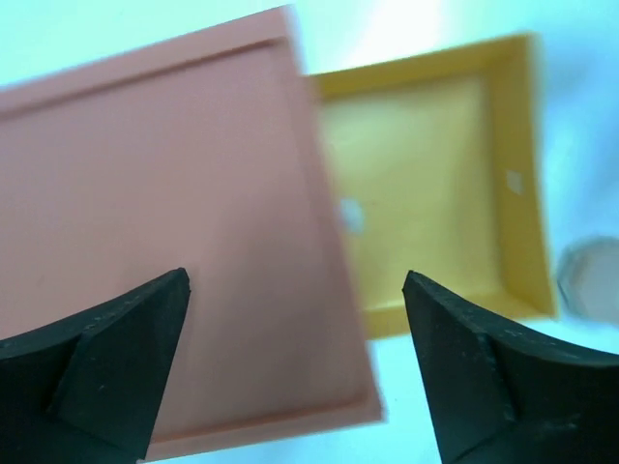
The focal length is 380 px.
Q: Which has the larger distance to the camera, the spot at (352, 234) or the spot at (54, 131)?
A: the spot at (352, 234)
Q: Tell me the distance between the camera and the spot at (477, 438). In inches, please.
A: around 3.5 inches
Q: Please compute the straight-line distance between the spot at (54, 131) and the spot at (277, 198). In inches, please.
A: around 4.0 inches
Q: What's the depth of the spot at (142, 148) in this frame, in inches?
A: around 6.4 inches
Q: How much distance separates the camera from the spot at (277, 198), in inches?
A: around 6.5 inches
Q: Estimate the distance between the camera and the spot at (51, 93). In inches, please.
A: around 6.3 inches
